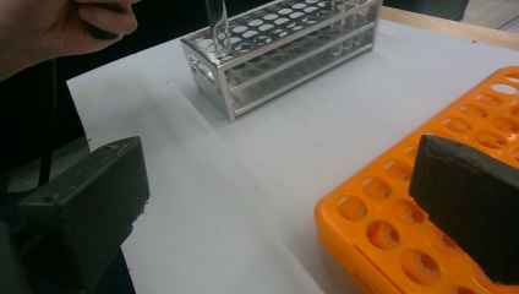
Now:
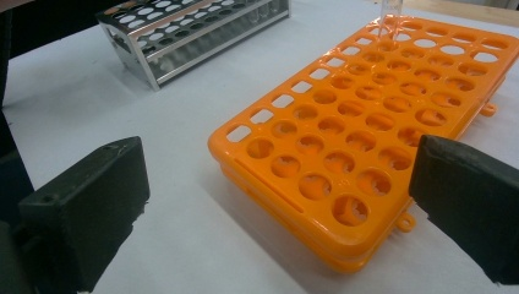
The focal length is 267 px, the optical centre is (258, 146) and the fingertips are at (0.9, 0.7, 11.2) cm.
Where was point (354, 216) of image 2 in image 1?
out of view
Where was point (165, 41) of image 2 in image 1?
[247, 72]
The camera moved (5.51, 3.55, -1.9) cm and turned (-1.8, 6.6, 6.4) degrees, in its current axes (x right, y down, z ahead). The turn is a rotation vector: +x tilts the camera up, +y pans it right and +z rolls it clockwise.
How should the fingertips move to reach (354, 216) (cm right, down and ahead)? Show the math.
Match in image 1: out of view, so can't triangulate
Estimated depth ~ 14.1 cm
Right of the camera = (x - centre x) * depth / focal length = (354 - 258) * 14.1 / 267 = 5.1 cm
Down from the camera = (y - centre y) * depth / focal length = (216 - 146) * 14.1 / 267 = 3.7 cm
From the fingertips = (right, down, depth) - fingertips = (5.1, 3.7, 14.1) - (0.9, 0.7, 11.2) = (4.2, 3.0, 2.9) cm
Between the fingers? no
